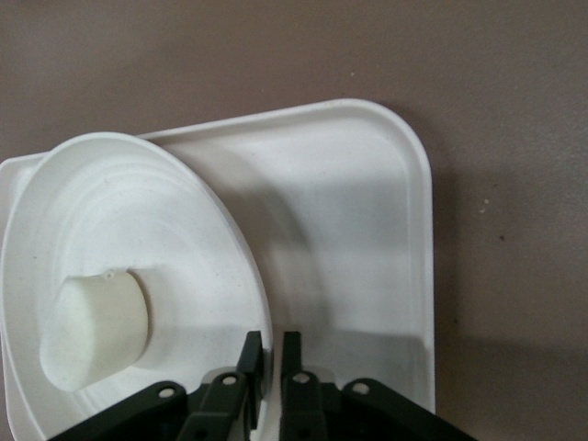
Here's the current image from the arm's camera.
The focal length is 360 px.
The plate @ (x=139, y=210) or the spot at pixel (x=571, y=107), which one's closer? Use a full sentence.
Checking the spot at pixel (x=571, y=107) against the plate @ (x=139, y=210), the one with less depth is the spot at pixel (x=571, y=107).
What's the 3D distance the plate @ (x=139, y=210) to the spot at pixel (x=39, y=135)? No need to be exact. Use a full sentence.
The segment joining the plate @ (x=139, y=210) and the spot at pixel (x=39, y=135) has a length of 5 inches.
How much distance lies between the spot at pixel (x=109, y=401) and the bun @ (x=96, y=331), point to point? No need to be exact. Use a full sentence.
Going straight from the spot at pixel (x=109, y=401) to the bun @ (x=96, y=331) covers 3 inches.
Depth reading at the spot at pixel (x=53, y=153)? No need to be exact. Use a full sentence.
Looking through the camera, the spot at pixel (x=53, y=153) is about 7 inches away.
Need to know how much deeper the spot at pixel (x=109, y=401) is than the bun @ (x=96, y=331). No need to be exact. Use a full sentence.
Along the optical axis, the spot at pixel (x=109, y=401) is offset behind the bun @ (x=96, y=331) by 2 inches.
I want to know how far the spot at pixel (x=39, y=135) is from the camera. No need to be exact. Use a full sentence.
The estimated depth of the spot at pixel (x=39, y=135) from the camera is 10 inches.
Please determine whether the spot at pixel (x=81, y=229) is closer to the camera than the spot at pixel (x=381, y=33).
No
